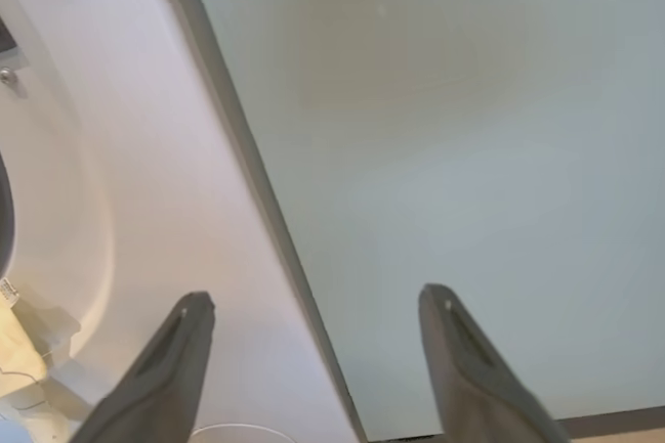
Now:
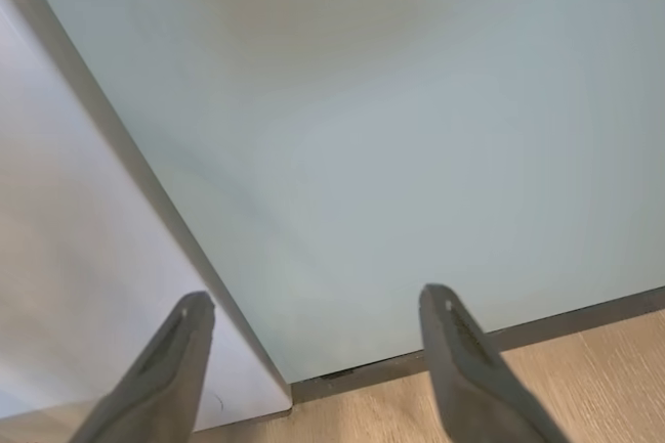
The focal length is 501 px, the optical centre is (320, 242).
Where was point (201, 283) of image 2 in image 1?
[306, 334]
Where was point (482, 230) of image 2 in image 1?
[592, 313]
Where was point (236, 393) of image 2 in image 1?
[315, 442]
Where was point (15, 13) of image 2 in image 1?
[200, 84]
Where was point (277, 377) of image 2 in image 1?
[359, 432]
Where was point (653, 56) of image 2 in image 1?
out of view
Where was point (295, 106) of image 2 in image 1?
[429, 181]
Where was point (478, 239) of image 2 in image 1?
[586, 322]
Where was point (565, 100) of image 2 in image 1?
out of view
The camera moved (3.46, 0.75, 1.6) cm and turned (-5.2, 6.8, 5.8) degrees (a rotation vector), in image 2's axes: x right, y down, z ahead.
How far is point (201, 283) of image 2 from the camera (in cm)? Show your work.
Same point in image 1: (306, 334)
Lens distortion: small
Corrected for the turn = (306, 334) rotated by (5.2, -6.8, -5.8) degrees = (254, 292)
Disparity in x = 254 - 201 = 53 px
Pixels from centre = 254 - 320 = -66 px
Depth = (focal length × move right - pixels from centre × move ahead) / disparity = (501 × 3.46 - (-66) × 1.6) / 53 = (1733.46 - (-105.6)) / 53 = 1839.06 / 53 = 34.7 cm
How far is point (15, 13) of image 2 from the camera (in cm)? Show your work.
Same point in image 1: (200, 84)
Lens distortion: too large to triangulate
Estimated depth ≈ 20.3 cm
